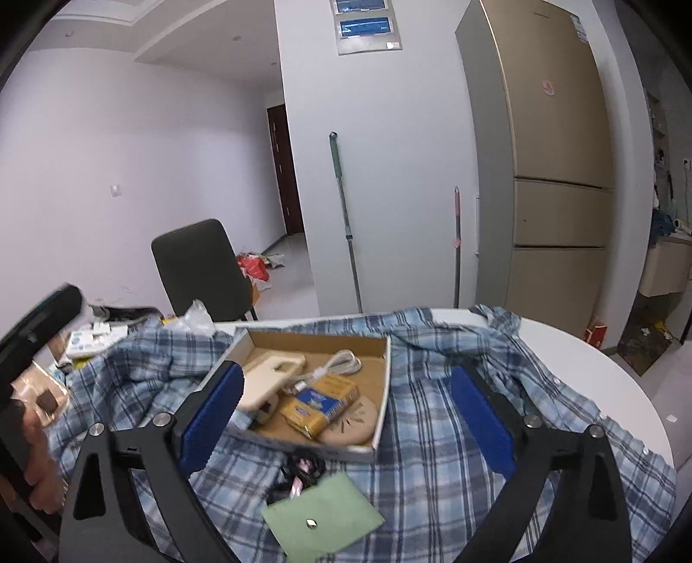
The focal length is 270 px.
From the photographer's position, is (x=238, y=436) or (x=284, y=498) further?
(x=238, y=436)

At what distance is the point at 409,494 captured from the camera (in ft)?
0.641

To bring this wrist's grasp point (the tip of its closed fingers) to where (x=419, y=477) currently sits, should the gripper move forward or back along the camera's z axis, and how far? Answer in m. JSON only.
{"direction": "forward", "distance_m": 0.077}

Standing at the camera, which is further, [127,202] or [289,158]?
[289,158]

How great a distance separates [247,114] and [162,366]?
3728mm

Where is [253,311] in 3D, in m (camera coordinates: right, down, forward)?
(-0.620, 0.151, 1.729)

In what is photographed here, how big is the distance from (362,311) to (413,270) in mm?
395

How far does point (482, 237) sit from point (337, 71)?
3.756 ft

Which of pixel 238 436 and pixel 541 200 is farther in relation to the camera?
pixel 541 200

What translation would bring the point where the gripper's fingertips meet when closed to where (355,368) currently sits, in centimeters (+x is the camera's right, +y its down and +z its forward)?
(1.4, 7.8, 24.4)

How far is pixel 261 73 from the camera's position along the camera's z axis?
2426mm

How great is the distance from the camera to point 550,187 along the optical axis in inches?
26.97

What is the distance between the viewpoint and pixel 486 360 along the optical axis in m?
0.291

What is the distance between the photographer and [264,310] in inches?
85.61

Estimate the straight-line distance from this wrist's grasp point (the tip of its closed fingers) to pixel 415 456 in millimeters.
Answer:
186

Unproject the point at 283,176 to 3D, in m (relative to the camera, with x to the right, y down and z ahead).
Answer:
(-0.978, -1.778, 3.859)

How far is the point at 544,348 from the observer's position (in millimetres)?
341

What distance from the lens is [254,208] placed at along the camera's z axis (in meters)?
3.285

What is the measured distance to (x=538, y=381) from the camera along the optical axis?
0.233 m

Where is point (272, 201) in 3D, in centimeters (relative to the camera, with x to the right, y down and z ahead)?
(-109.6, -132.7, 377.9)

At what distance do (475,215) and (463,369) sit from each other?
1376mm

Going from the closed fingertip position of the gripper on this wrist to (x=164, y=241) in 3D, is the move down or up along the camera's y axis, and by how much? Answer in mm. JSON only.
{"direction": "up", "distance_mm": 236}

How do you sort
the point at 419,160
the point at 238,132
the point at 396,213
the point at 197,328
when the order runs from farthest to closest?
the point at 238,132
the point at 396,213
the point at 419,160
the point at 197,328

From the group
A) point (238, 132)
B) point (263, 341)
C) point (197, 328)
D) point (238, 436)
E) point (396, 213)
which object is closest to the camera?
point (238, 436)

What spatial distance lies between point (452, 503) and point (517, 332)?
1.010ft

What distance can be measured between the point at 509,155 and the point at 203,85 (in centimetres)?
297.6

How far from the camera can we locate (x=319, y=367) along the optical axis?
38.8cm
